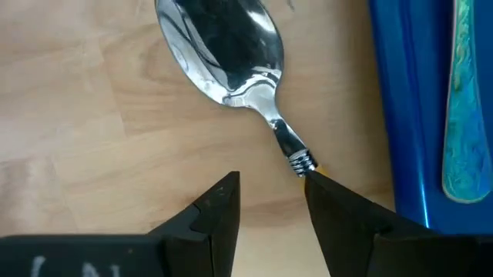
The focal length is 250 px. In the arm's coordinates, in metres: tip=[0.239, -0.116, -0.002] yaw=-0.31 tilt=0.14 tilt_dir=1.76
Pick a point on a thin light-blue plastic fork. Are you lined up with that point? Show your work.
Thin light-blue plastic fork: at (460, 100)
Going straight down, the gripper lands at: (271, 175)
Gap right in the image ~ 0.078 m
Gap up in the image ~ 0.036 m
Image right, in the arm's axes = (cos(yaw), sin(yaw)) = (cos(-0.31), sin(-0.31)) = (0.952, -0.305)
Image up, in the arm's axes = (-sin(yaw), cos(yaw)) = (0.305, 0.952)
Move = gap right * image right + gap up * image up = 0.078 * (0.952, -0.305) + 0.036 * (0.305, 0.952) = (0.085, 0.010) m
New position = tip + move = (0.239, -0.116) + (0.085, 0.010) = (0.324, -0.106) m
Distance to move = sqrt(0.085**2 + 0.010**2) = 0.086 m
Lined up (within 0.02 m)? 0.086 >= 0.02, so no
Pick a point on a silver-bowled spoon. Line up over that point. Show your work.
Silver-bowled spoon: at (230, 53)
Going straight down, the gripper lands at: (271, 175)
Gap right in the image ~ -0.018 m
Gap up in the image ~ 0.056 m
Image right, in the arm's axes = (cos(yaw), sin(yaw)) = (cos(-0.31), sin(-0.31)) = (0.952, -0.305)
Image up, in the arm's axes = (-sin(yaw), cos(yaw)) = (0.305, 0.952)
Move = gap right * image right + gap up * image up = -0.018 * (0.952, -0.305) + 0.056 * (0.305, 0.952) = (0.000, 0.059) m
New position = tip + move = (0.239, -0.116) + (0.000, 0.059) = (0.239, -0.057) m
Distance to move = sqrt(0.000**2 + 0.059**2) = 0.059 m
Lined up to begin with (within 0.02 m)? 0.059 >= 0.02, so no
